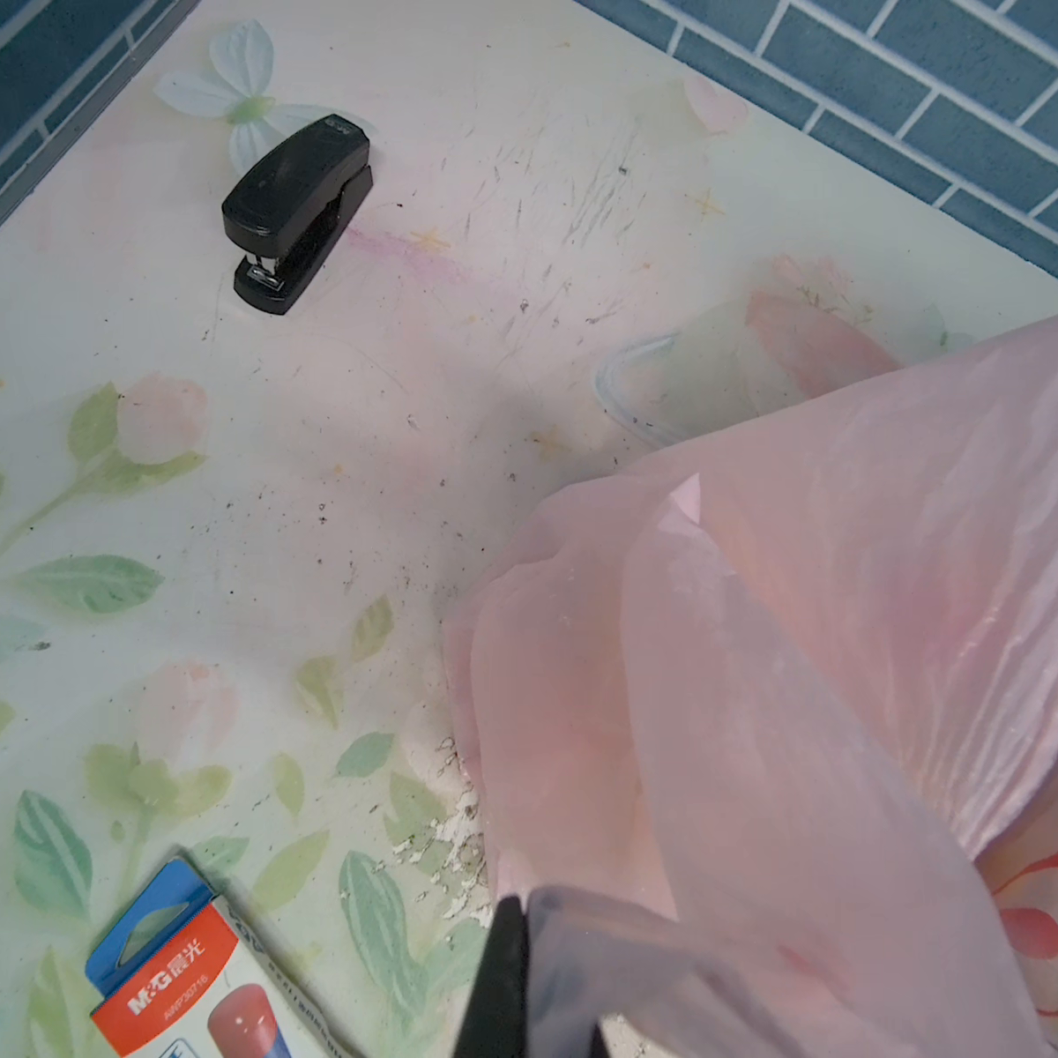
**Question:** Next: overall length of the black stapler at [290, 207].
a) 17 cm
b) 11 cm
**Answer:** b)

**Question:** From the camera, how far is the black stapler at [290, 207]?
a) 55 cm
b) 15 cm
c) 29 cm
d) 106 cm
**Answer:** c)

